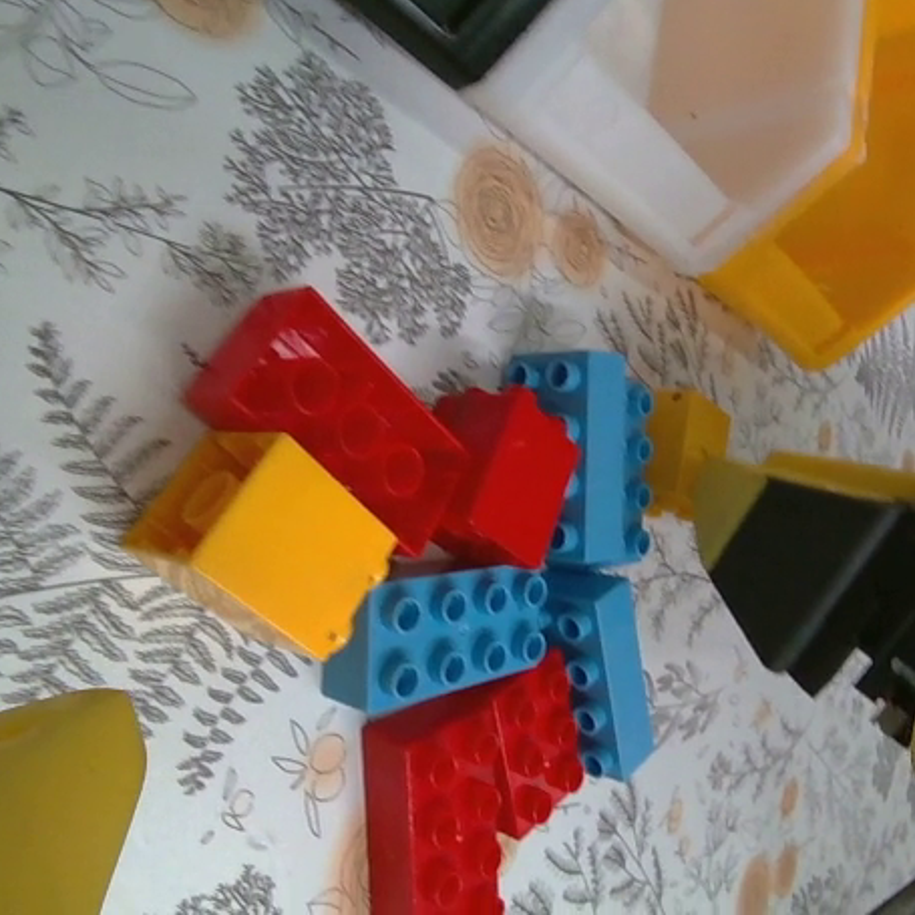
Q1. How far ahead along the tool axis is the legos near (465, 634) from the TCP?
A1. about 9.7 cm

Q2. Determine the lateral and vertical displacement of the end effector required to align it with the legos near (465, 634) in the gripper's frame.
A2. left 1.5 cm and down 6.9 cm

